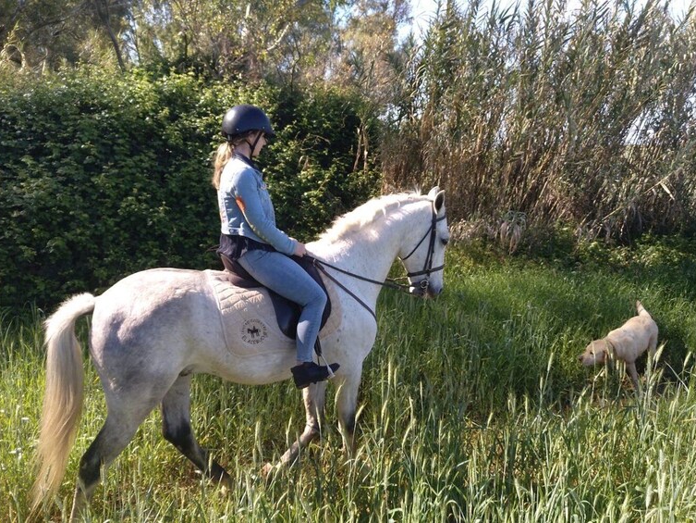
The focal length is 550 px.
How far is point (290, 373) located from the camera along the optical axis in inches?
136

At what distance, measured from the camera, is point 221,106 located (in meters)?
8.77

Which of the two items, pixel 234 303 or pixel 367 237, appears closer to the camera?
pixel 234 303

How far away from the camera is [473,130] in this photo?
8.63 meters

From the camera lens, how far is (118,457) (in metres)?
3.01

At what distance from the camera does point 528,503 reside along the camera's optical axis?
293cm

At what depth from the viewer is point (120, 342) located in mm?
2906

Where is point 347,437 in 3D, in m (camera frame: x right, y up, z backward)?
(-0.01, -1.14, -3.55)

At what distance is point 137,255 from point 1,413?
357 cm

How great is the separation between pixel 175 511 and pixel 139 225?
16.2ft

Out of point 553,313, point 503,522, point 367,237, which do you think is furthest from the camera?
point 553,313

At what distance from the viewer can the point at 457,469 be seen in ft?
9.84

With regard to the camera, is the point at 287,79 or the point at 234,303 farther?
the point at 287,79

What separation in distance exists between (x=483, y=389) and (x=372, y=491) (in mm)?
2034

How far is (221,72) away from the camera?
10.3m

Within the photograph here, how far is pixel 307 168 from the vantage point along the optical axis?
8994mm

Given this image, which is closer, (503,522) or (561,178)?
(503,522)

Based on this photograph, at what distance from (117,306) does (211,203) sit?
498cm

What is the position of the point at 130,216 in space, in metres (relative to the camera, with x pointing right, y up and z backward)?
(-2.80, 0.58, -7.05)

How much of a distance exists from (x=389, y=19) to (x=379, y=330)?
20.7 m

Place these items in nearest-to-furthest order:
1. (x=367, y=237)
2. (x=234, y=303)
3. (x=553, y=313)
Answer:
(x=234, y=303), (x=367, y=237), (x=553, y=313)

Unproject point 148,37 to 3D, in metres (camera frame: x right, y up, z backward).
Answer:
(-5.16, 5.78, -14.11)

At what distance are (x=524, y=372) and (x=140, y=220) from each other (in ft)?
16.7
